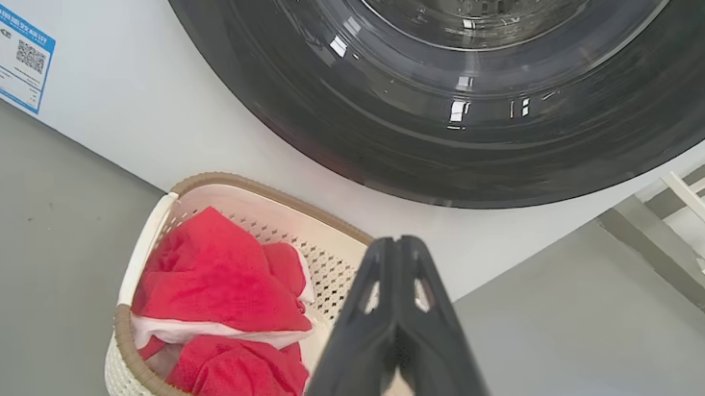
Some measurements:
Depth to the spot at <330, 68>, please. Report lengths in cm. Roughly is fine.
44

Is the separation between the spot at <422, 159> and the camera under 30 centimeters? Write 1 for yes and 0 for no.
0

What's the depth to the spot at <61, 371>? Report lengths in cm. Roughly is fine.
41

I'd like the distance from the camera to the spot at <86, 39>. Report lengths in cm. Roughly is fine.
45

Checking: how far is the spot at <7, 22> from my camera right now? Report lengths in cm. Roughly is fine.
45

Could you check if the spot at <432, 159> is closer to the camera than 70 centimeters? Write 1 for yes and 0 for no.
1

